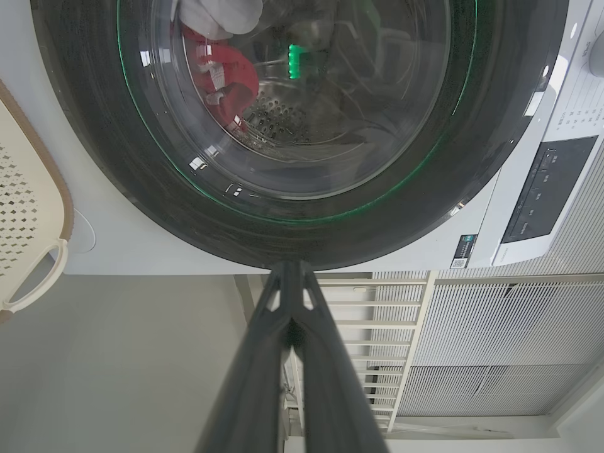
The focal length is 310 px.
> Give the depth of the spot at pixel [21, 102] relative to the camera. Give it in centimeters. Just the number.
33
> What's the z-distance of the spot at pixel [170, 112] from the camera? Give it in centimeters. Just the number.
34
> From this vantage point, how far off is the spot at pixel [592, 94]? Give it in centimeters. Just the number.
33
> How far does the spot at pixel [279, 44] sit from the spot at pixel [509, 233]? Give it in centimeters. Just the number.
41
